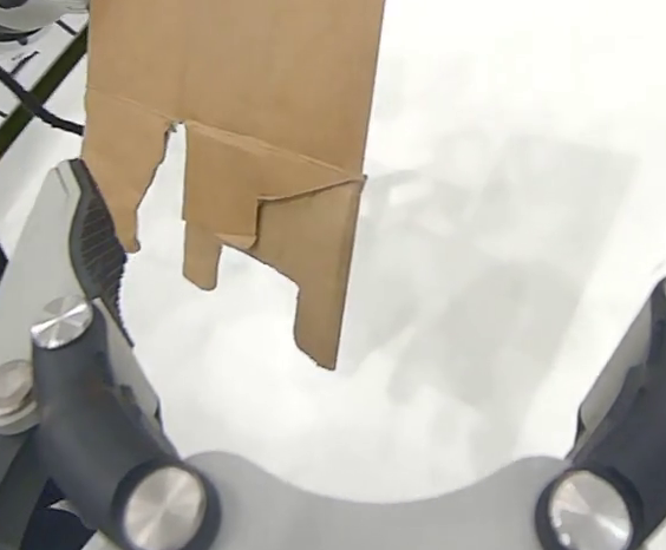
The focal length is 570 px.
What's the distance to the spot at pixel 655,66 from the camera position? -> 31.1 centimetres
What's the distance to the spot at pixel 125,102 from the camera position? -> 23.2 centimetres
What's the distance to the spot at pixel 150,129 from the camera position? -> 22.4 centimetres
